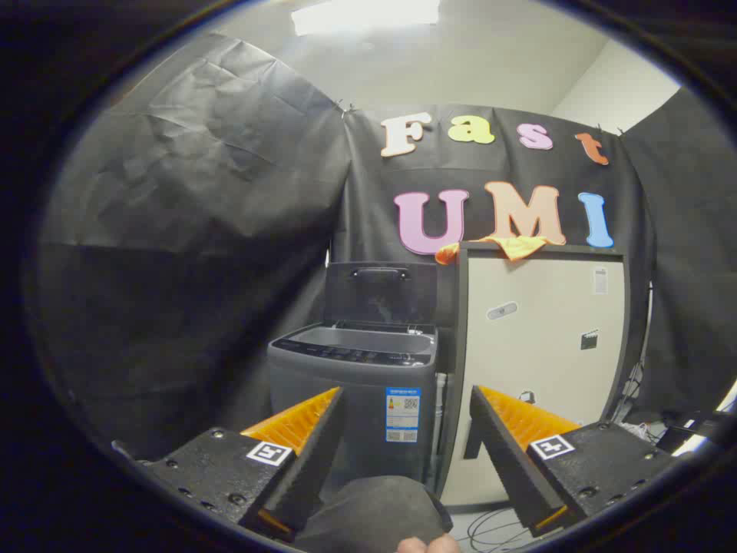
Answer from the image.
farther item, pixel x=397, y=164 vs pixel x=586, y=361: pixel x=397, y=164
depth of the tall white cabinet at x=543, y=345 (centimetres): 35.7
measured depth of the grey top-loading washing machine at x=354, y=399 (centimetres): 40.3
